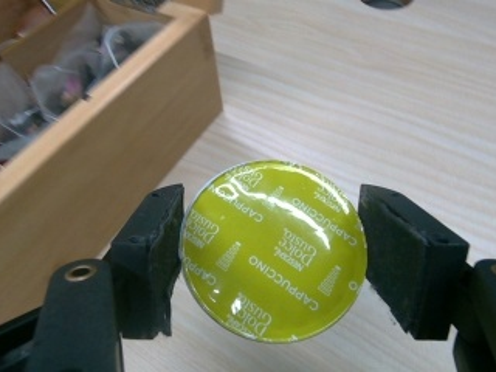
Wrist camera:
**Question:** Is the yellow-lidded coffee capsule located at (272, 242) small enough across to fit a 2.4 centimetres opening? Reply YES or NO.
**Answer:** NO

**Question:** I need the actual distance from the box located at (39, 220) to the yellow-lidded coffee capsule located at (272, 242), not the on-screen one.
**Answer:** About 11.0 centimetres, straight-line.

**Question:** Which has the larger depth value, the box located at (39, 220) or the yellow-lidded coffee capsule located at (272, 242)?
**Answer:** The box is more distant.

